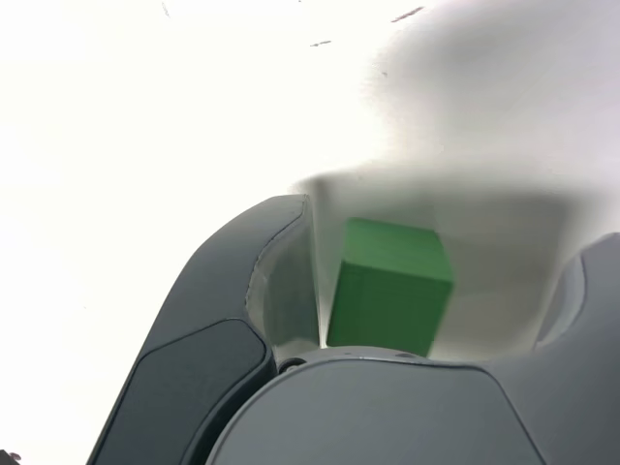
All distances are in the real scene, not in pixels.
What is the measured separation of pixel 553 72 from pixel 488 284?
9.0 centimetres

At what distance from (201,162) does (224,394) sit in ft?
0.40

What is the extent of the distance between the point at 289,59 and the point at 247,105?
0.079 ft

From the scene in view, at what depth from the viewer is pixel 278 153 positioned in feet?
0.52

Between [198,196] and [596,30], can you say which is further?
[198,196]

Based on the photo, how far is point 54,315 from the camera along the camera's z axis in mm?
219

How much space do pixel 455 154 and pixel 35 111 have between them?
18.0 cm

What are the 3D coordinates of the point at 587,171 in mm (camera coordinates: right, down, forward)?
(109, -24, 145)

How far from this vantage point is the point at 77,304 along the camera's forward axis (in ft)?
0.70

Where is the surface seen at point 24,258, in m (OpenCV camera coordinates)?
(-0.153, 0.014, 0.203)

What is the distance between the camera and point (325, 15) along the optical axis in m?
0.13

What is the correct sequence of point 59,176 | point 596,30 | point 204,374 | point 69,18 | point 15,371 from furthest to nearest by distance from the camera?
point 15,371 → point 59,176 → point 69,18 → point 596,30 → point 204,374

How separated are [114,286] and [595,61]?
0.23 meters

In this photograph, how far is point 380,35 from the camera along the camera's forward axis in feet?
0.44

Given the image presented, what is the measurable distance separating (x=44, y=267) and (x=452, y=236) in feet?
0.69

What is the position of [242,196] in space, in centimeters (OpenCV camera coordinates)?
(-2.9, -1.6, 16.9)

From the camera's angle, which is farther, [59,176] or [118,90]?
[59,176]

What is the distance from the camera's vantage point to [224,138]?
6.23 inches

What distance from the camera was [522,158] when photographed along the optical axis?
5.75 inches

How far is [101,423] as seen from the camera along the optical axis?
0.854 feet

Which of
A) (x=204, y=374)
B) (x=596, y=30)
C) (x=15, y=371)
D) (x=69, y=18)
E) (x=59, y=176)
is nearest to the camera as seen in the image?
(x=204, y=374)

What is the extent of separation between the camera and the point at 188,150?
0.16m

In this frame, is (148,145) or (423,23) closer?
(423,23)
